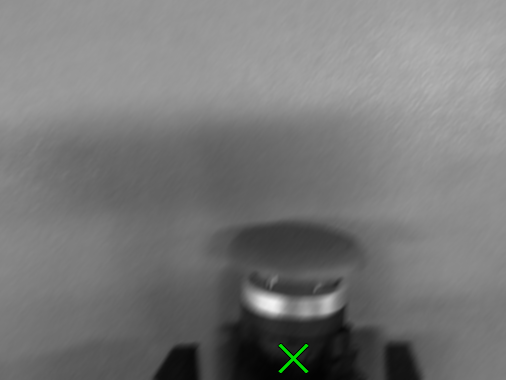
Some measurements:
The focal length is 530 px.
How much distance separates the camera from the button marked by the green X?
Approximately 5.6 inches.

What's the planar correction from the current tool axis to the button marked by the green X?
Right by 0.1 inches; up by 0.5 inches.

